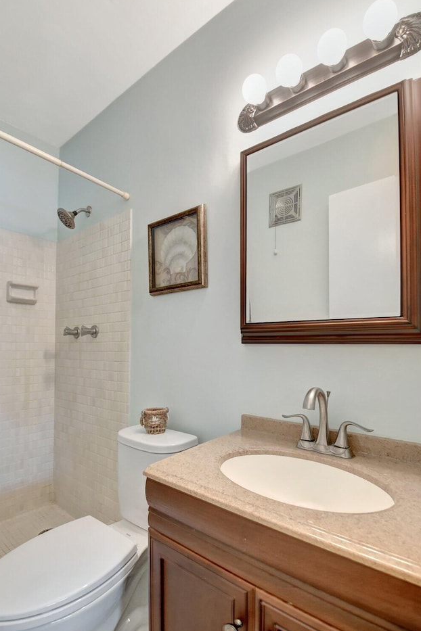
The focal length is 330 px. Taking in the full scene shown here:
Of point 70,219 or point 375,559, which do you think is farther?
point 70,219

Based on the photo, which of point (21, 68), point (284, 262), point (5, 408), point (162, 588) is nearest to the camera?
point (162, 588)

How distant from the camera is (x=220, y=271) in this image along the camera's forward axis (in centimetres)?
143

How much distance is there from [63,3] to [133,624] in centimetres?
262

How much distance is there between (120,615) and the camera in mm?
1213

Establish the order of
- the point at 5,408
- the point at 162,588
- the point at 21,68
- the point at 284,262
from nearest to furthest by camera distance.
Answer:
the point at 162,588
the point at 284,262
the point at 21,68
the point at 5,408

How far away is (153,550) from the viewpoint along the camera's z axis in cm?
91

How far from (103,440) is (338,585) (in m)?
1.70

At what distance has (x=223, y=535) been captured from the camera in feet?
2.42

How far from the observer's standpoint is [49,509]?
2.32 meters

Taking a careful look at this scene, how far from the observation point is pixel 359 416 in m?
1.03

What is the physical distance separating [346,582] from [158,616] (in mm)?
619

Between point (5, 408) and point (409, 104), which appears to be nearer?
point (409, 104)

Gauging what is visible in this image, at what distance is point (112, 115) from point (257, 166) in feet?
4.34

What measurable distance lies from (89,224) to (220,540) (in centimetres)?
205

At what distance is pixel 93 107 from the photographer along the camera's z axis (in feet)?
6.97

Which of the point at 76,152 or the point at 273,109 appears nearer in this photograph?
the point at 273,109

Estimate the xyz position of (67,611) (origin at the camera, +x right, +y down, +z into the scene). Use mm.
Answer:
(-428, 884, 977)

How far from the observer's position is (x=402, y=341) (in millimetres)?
940

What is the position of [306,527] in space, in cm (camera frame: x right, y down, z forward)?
(18, 40, 61)

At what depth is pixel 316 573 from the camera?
596mm

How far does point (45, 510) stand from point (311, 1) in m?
3.15

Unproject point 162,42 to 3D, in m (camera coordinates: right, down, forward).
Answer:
(-0.24, -1.38, 1.66)
